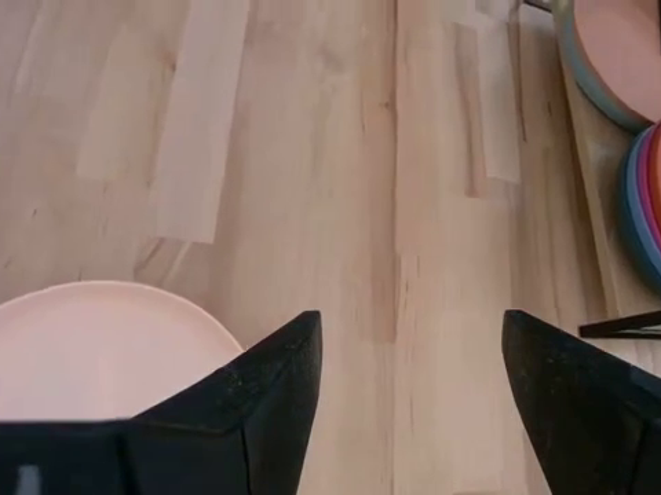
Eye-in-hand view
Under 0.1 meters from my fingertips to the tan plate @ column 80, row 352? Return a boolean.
False

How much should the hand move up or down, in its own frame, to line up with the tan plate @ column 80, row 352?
0.094 meters down

